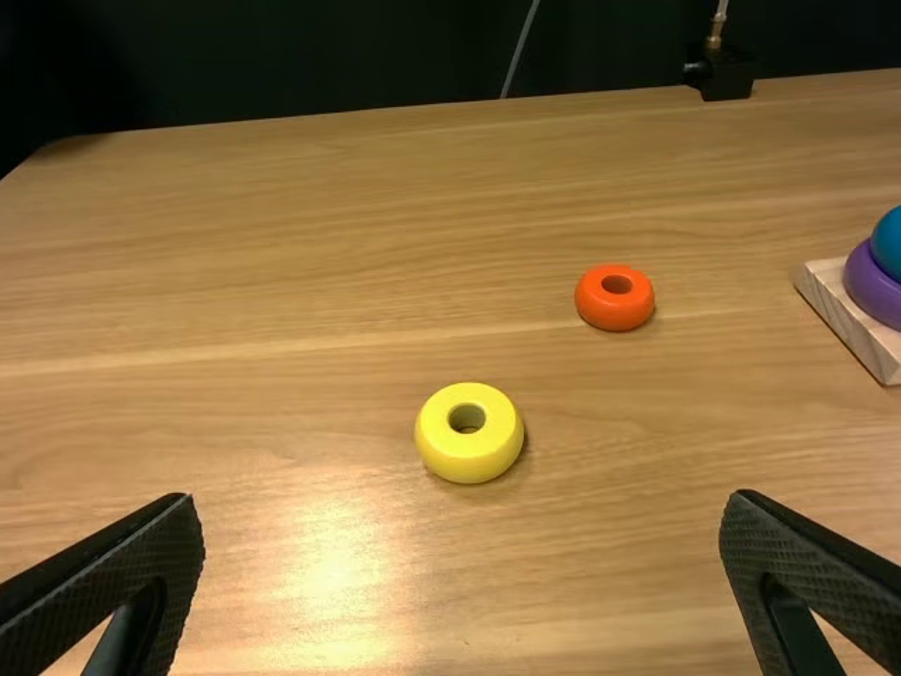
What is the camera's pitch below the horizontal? 43 degrees
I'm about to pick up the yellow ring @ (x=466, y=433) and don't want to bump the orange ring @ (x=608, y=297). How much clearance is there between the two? 3.1 inches
